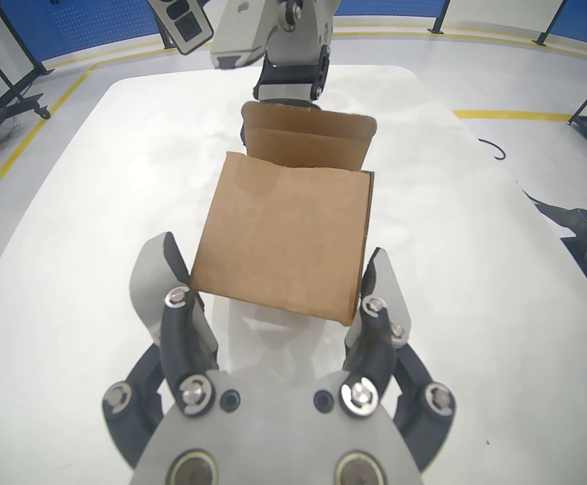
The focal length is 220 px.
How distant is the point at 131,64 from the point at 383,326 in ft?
10.10

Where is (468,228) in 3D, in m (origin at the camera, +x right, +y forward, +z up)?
(0.191, 0.215, 0.018)

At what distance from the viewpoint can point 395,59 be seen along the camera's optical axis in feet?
6.06

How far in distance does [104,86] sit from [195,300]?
2.74 meters

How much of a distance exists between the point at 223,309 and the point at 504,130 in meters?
2.00

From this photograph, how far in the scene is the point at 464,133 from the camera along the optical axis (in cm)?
30.2

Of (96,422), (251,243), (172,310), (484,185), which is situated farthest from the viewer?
(484,185)

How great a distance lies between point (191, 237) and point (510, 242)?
317 mm

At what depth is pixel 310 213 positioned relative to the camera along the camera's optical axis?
0.12 metres

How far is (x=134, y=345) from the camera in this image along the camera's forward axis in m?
0.16

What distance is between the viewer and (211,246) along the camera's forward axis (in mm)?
106

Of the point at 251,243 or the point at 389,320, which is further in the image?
the point at 251,243

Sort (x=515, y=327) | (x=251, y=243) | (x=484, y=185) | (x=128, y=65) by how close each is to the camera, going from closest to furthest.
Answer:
(x=251, y=243) → (x=515, y=327) → (x=484, y=185) → (x=128, y=65)

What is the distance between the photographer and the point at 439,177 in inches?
9.98

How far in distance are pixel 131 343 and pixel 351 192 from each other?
189 mm

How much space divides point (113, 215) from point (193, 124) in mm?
178

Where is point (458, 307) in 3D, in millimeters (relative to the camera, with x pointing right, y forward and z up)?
(147, 174, -50)

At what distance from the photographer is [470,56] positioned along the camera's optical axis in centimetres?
188.7

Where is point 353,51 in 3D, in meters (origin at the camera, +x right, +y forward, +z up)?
(0.688, 1.955, 1.823)

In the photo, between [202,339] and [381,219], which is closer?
[202,339]

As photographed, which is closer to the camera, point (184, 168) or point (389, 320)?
point (389, 320)

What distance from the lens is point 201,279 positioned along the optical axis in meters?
0.10

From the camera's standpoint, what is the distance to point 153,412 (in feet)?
0.23
